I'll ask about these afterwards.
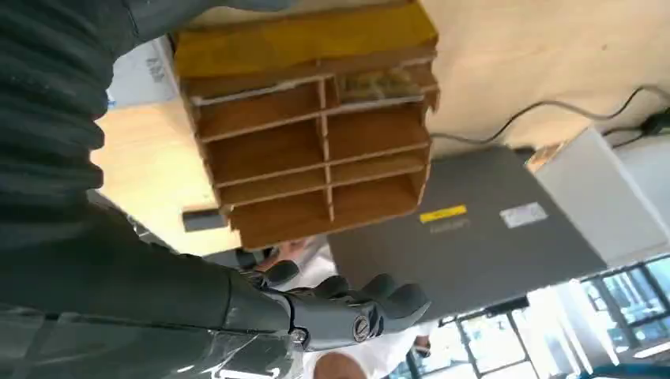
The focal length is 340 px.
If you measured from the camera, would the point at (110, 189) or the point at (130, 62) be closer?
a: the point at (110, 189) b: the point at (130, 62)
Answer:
b
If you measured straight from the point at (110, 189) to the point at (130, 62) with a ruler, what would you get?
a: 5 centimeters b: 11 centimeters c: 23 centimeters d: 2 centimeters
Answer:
c
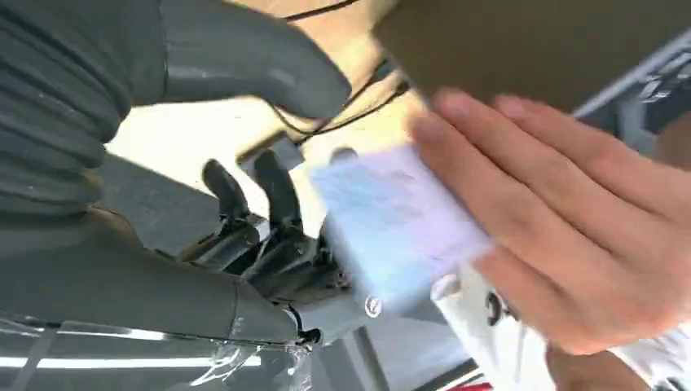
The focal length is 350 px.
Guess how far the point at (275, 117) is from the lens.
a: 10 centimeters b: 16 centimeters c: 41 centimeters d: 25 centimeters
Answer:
c
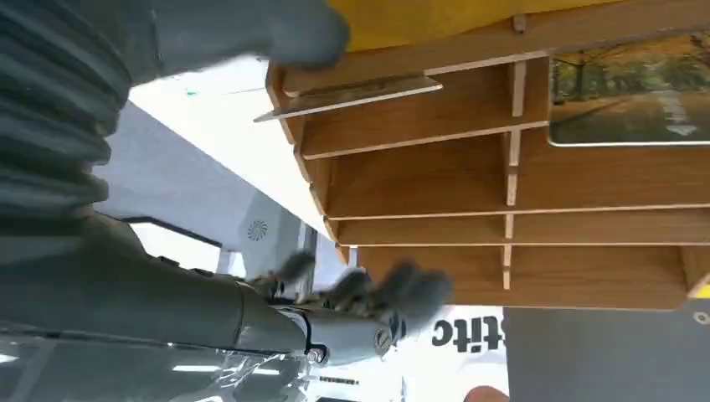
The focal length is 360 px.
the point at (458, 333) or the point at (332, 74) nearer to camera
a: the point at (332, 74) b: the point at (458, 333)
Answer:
a
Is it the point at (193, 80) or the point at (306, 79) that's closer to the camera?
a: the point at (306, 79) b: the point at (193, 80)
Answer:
a
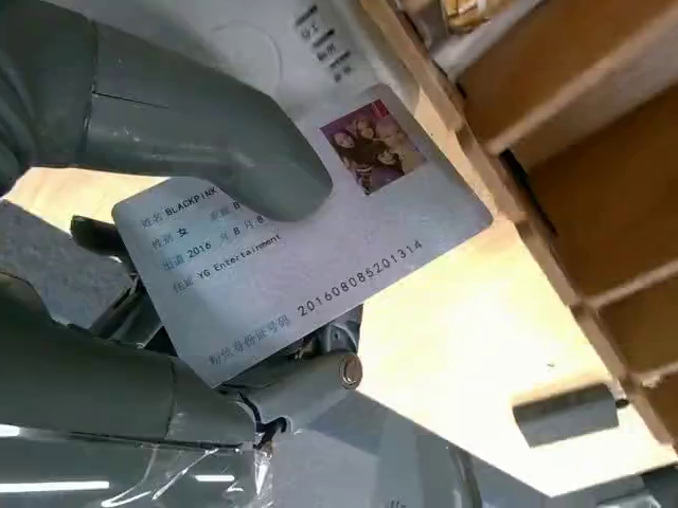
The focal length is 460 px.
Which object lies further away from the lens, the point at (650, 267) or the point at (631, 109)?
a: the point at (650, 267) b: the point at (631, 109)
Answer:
b
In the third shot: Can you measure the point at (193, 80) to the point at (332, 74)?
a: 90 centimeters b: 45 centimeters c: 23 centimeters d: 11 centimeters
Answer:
d
